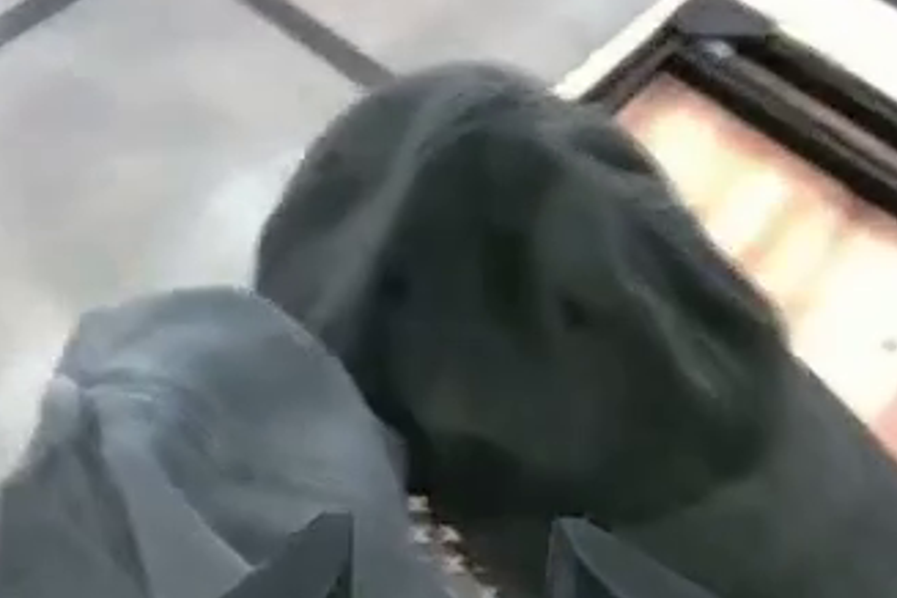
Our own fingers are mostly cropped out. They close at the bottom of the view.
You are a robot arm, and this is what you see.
Aiming the tool tip at the hat at x=495, y=261 without moving forward requires 3 cm to the right and 0 cm up.
Moving straight along its axis, the tool tip reaches the level of the hat at x=495, y=261 after 19 cm.
